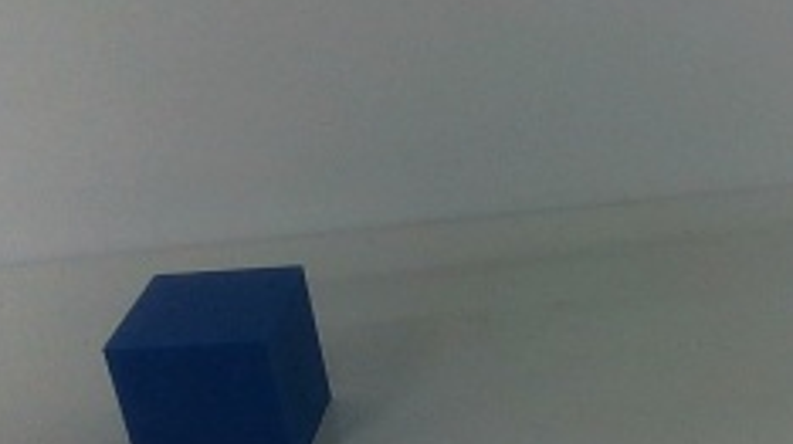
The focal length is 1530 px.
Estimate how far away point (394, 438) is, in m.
0.505
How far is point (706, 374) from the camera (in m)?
0.525
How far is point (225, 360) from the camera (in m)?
0.465
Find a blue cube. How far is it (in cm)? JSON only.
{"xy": [211, 354], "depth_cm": 46.3}
